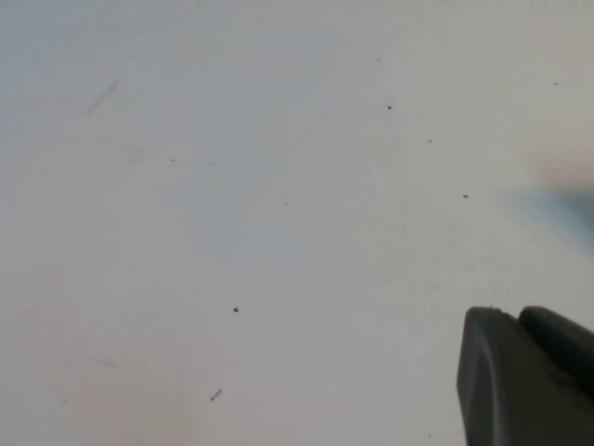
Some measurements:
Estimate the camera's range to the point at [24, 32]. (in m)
Approximately 0.467m
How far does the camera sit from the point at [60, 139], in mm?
Approximately 371mm
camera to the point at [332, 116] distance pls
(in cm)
Approximately 38.1cm
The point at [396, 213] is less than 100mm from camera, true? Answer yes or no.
No
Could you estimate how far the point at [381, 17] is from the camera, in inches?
Approximately 18.4in
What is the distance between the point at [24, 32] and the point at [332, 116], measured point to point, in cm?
Approximately 27.7cm
